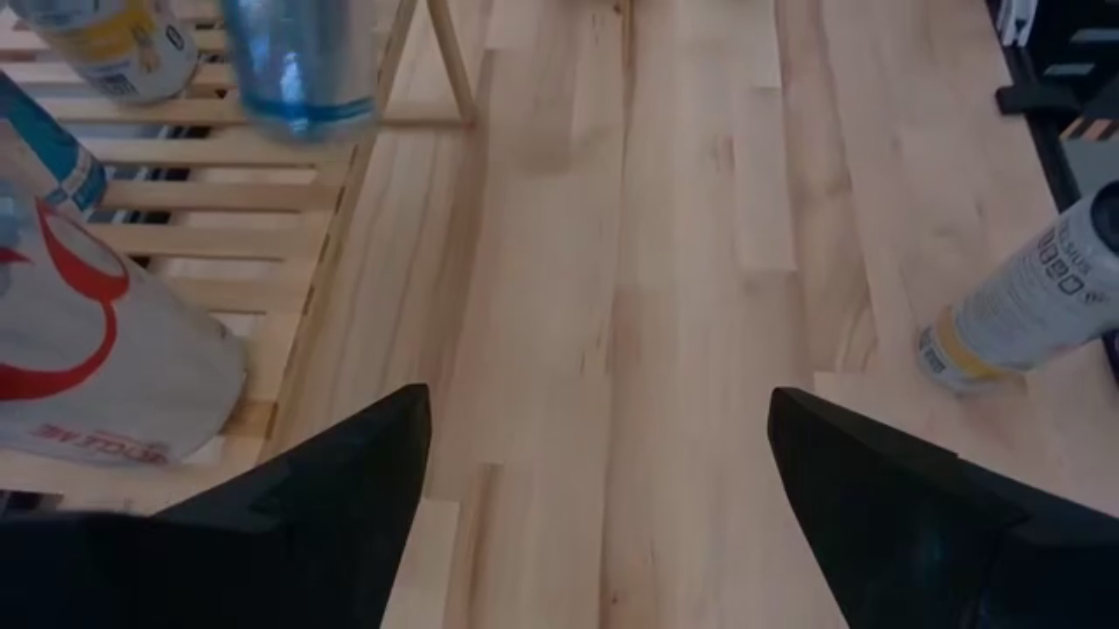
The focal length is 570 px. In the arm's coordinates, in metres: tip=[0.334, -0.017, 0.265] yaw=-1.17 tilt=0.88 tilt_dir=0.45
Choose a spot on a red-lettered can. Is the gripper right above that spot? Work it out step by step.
Red-lettered can: at (123, 364)
Where the gripper would land: (610, 575)
Offset right in the picture ≈ -0.140 m
Offset up in the picture ≈ 0.033 m
Picture right, in the arm's axes = (cos(yaw), sin(yaw)) = (cos(-1.17), sin(-1.17)) = (0.390, -0.921)
Picture up, in the arm's axes = (-sin(yaw), cos(yaw)) = (0.921, 0.390)
Move = offset right × picture right + offset up × picture up = -0.140 × (0.390, -0.921) + 0.033 × (0.921, 0.390) = (-0.024, 0.142) m
Goal = tip + move = (0.334, -0.017) + (-0.024, 0.142) = (0.310, 0.125) m
Distance to move = √((-0.024)² + 0.142²) = 0.144 m
Lined up (within 0.02 m)? 0.144 ≥ 0.02, so no
